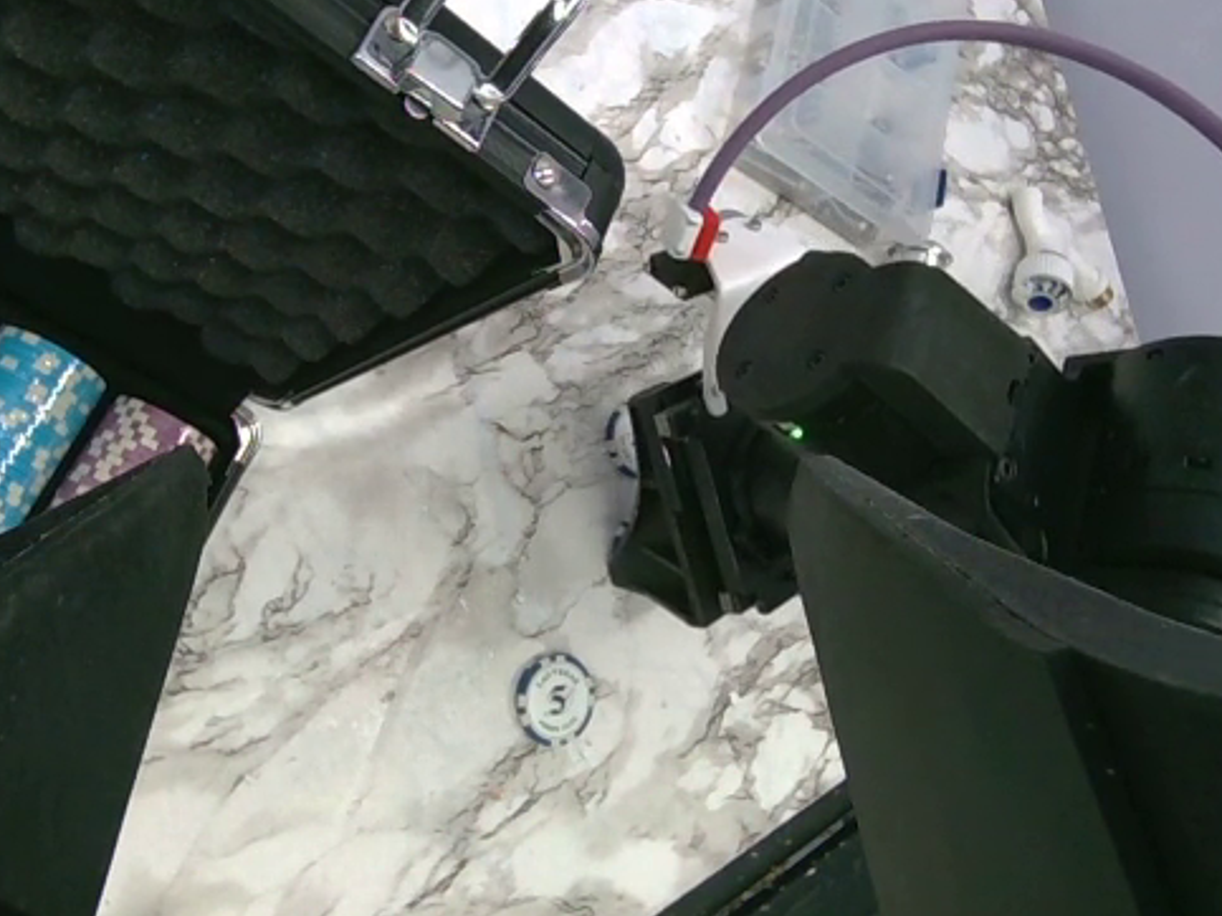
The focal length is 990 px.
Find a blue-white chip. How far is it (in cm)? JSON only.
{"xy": [557, 697], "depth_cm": 45.3}
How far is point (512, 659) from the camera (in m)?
0.45
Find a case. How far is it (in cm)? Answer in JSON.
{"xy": [67, 77], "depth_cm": 23.7}
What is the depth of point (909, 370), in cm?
25.8
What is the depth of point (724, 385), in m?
0.30
